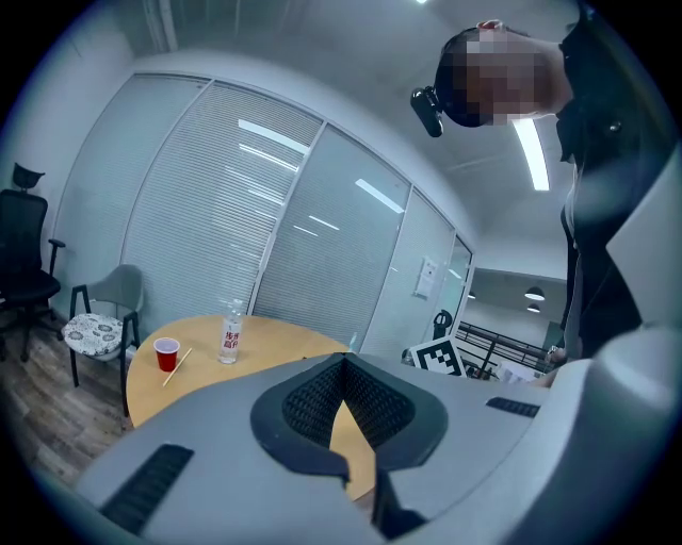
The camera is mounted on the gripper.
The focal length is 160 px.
**Distance of pixel (426, 362) from the lens? I need it in inches.**
~7.3 inches

**Depth check: which is nearer the camera, pixel (228, 201) or pixel (469, 155)?**
pixel (228, 201)

**Give me the depth of pixel (435, 212). I need it in inches.**
~72.4 inches

**Check whether the distance from the camera to pixel (193, 245) exceeds 22 inches. Return a boolean.**
true

**Which object has the greater depth, pixel (204, 360) or pixel (317, 275)?**
pixel (317, 275)

